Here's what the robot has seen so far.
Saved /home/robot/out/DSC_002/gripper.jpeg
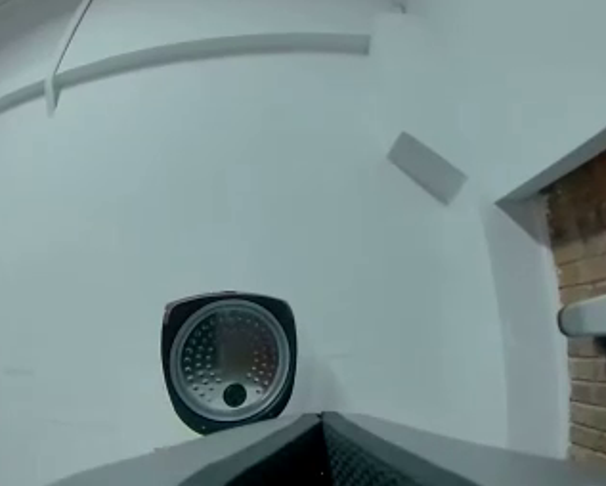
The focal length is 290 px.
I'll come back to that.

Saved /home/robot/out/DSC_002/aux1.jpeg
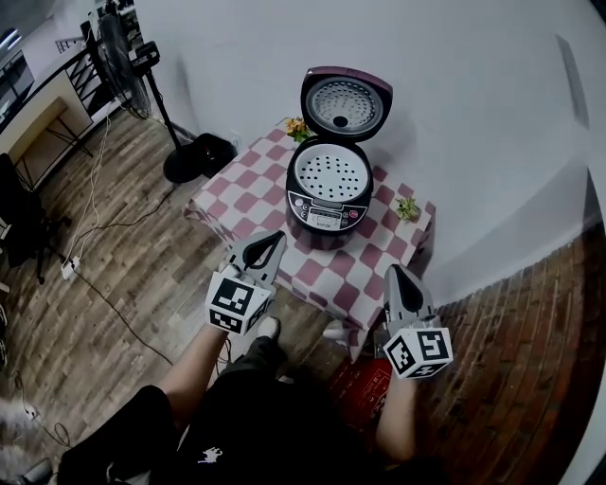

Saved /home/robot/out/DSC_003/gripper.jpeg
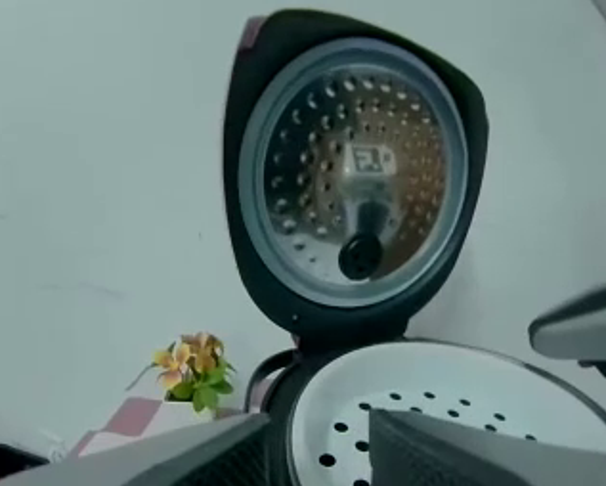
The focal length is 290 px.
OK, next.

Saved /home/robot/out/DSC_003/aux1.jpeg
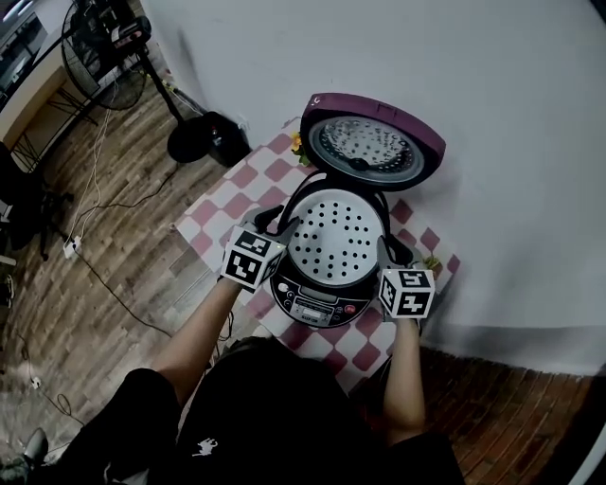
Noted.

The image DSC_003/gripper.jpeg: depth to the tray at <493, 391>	163 mm.
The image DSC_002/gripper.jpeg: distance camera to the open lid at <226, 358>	513 mm.
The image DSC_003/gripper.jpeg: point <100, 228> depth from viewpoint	484 mm.
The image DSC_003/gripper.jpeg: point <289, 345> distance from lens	479 mm.
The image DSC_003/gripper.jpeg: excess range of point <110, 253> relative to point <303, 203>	258 mm.
